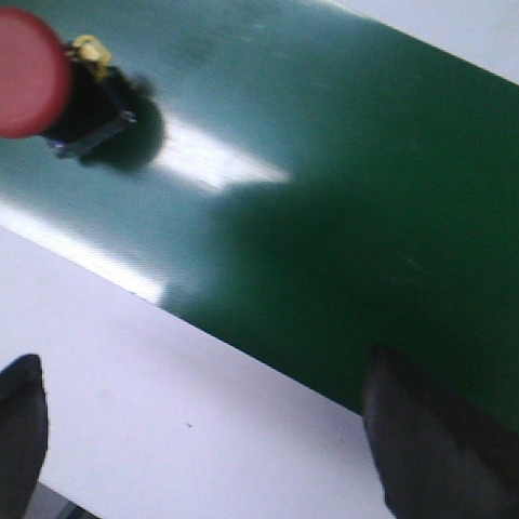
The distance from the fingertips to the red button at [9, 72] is 0.097 m.
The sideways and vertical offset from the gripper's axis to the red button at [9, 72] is 0.054 m left and 0.064 m up.
